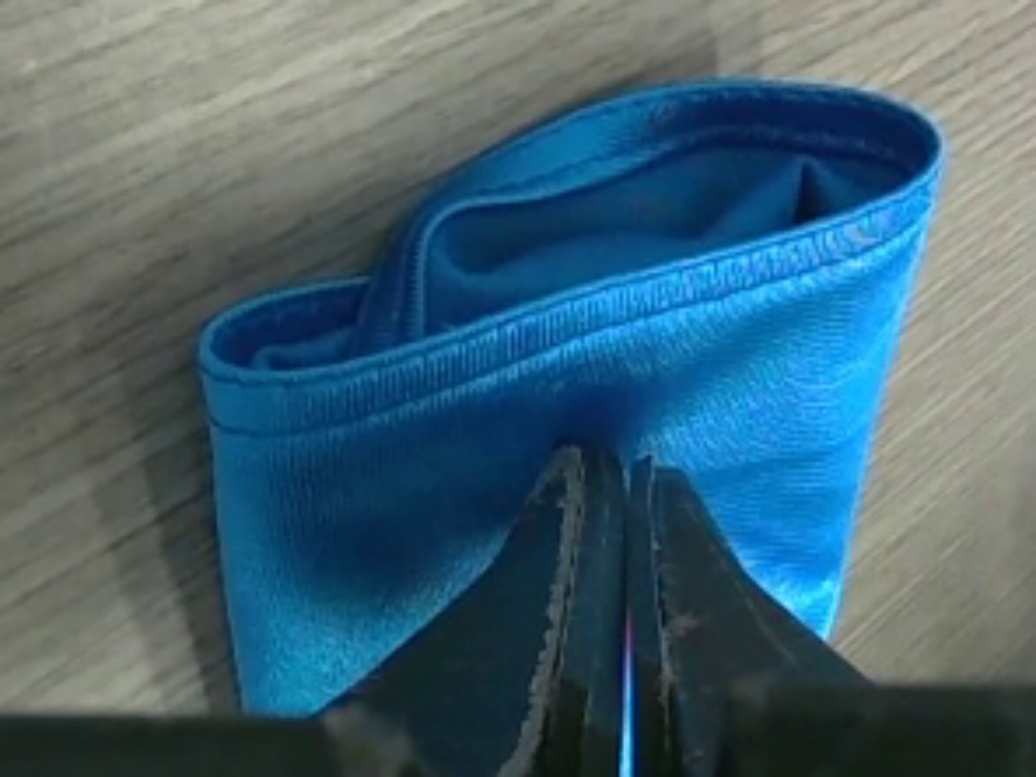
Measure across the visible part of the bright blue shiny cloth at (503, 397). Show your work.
Real span ~ 7.3 cm
Edges: (216, 442), (894, 336)
Apparent span = sqrt((894 - 216)**2 + (442 - 336)**2) = 686 px
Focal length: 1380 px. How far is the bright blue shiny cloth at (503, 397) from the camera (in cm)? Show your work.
Distance from the camera = focal length * real span / apparent span = 1380 * 7.3 / 686 = 14.7 cm
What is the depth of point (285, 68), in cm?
12.8
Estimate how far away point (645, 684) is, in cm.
8.7
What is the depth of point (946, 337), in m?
0.23
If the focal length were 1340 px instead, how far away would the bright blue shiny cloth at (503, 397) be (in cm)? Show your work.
Distance from the camera = focal length * real span / apparent span = 1340 * 7.3 / 686 = 14.3 cm
